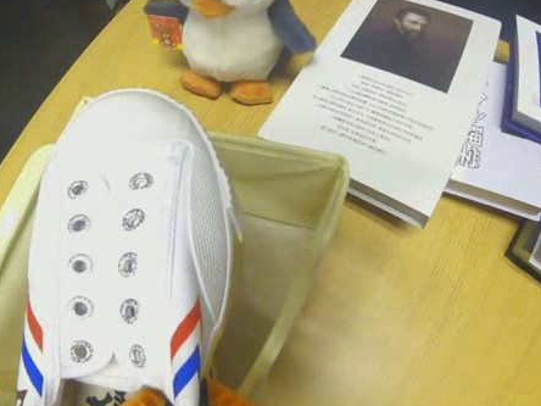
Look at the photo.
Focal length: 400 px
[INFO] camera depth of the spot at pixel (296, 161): 23.3 centimeters
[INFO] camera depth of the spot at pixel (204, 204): 13.2 centimeters
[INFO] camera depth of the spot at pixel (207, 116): 45.4 centimeters
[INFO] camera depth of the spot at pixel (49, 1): 70.6 centimeters
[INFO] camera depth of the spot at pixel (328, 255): 37.6 centimeters
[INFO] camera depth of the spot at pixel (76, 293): 11.9 centimeters
